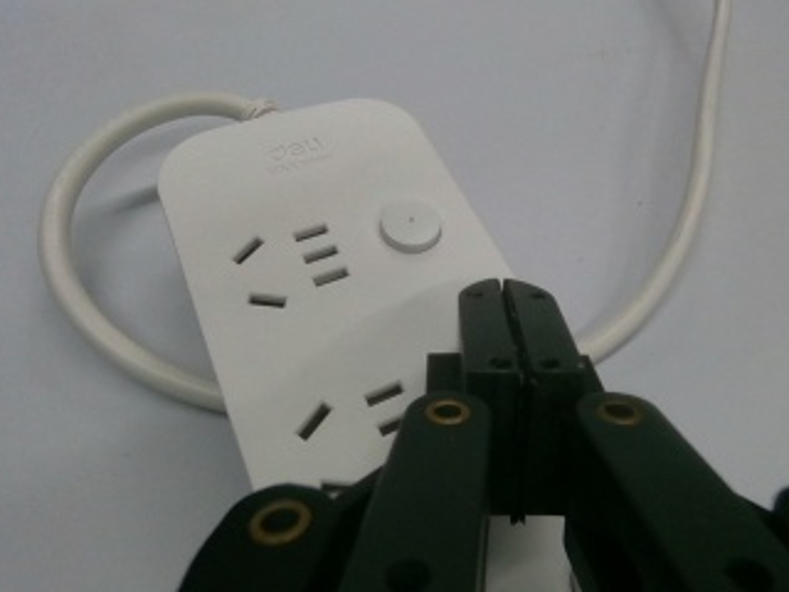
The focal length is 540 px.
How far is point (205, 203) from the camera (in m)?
0.122
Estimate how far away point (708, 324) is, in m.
0.171
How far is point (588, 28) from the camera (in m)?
0.259
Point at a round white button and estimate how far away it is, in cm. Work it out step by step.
Pixel: (412, 225)
Opposite edges: (380, 228), (440, 228)
Apparent span = 440 - 380 = 60 px
True span ≈ 1.4 cm
Depth = focal length × true span / apparent span = 540 × 1.4 / 60 = 12.6 cm
